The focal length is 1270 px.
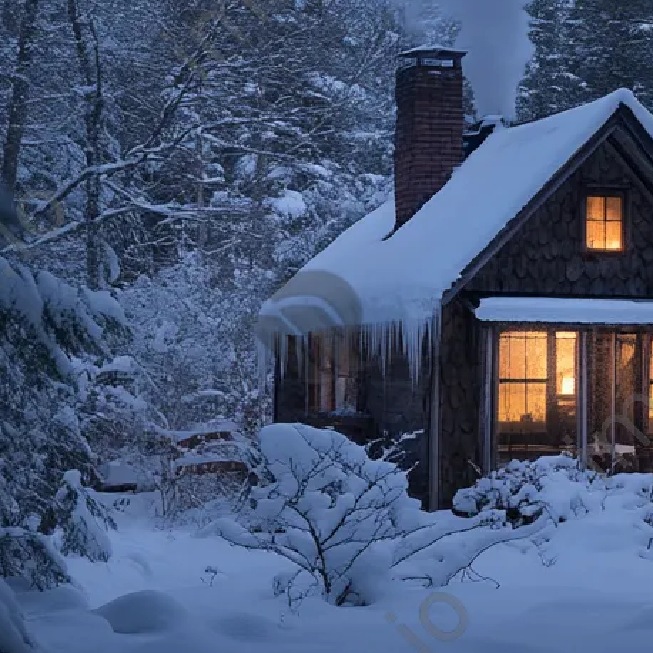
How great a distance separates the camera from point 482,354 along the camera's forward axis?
55.9 ft

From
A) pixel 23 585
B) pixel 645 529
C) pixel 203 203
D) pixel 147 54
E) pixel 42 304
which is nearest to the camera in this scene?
pixel 42 304

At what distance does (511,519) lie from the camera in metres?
15.8

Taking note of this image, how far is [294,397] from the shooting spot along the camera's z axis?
2280 centimetres

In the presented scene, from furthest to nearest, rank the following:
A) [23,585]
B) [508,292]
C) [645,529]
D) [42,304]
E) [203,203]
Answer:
[203,203]
[508,292]
[645,529]
[23,585]
[42,304]

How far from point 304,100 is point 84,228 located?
1499 cm

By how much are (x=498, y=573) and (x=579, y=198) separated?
7.07 meters

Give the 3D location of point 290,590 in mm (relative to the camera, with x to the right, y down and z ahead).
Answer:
(-263, 2029, 10118)

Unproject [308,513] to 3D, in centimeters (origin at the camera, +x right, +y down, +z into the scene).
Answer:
(-12, 143, 998)

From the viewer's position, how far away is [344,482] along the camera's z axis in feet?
34.2

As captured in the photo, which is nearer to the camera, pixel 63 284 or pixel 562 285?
pixel 63 284

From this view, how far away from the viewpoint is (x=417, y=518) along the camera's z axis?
414 inches

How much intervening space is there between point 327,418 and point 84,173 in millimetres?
7645

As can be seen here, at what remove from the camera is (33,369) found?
639 centimetres

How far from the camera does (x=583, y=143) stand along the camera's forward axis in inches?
646

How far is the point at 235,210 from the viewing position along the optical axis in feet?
60.9

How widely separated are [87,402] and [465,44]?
907 inches

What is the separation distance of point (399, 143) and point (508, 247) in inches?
139

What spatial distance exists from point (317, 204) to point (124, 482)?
11329mm

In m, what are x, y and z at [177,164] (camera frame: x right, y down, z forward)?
(-3.05, -3.36, 26.63)

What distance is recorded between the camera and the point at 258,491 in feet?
33.4

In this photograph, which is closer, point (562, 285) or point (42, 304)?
point (42, 304)

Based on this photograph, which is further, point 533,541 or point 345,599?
point 533,541
